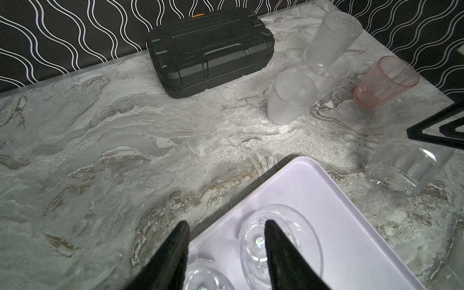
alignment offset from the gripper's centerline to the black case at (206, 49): 1.6 in to the left / 3.4 in up.
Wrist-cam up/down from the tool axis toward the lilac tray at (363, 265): Down.
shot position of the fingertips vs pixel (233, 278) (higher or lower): Higher.
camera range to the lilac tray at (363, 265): 9.4 in.
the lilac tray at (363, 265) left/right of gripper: Right.
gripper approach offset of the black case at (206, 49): 10.8 in.
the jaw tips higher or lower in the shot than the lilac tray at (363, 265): Higher.
